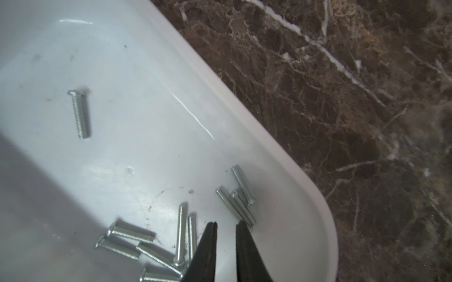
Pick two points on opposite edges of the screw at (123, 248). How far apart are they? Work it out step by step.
Physical size ≈ 3.3 cm
Edges: (96, 241), (139, 253)
Size in pixels = √((139 − 96)² + (253 − 241)²) = 45 px
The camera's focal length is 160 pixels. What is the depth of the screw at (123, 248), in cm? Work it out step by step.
Depth = focal length × physical size ÷ size in pixels = 160 × 3.3 ÷ 45 = 11.7 cm
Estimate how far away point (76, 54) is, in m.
0.120
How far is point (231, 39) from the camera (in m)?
0.136
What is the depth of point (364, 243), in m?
0.152
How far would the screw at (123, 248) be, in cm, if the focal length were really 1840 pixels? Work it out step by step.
Depth = focal length × physical size ÷ size in pixels = 1840 × 3.3 ÷ 45 = 134.9 cm
